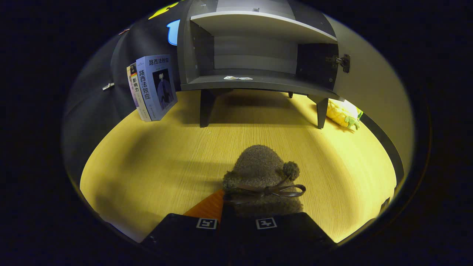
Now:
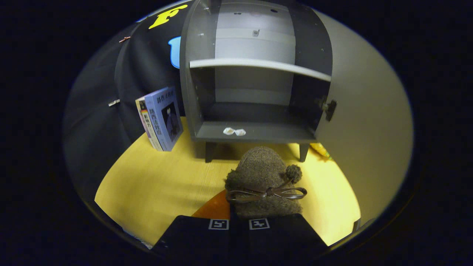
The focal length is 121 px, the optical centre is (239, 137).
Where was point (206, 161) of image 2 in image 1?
[201, 126]
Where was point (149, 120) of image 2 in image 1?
[137, 84]
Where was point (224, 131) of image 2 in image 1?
[225, 78]
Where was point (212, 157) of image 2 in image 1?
[209, 121]
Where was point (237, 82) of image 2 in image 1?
[238, 48]
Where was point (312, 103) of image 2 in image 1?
[323, 63]
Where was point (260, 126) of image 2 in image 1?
[268, 78]
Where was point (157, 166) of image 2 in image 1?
[142, 137]
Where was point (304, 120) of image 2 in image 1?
[317, 82]
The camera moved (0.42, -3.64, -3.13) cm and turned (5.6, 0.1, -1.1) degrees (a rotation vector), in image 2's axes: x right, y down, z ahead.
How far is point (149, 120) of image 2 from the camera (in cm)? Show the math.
Same point in image 1: (137, 84)
Lens distortion: too large to triangulate
Depth ≈ 12.3 cm
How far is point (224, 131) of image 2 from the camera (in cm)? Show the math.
Same point in image 1: (225, 78)
Lens distortion: too large to triangulate
Depth ≈ 11.7 cm
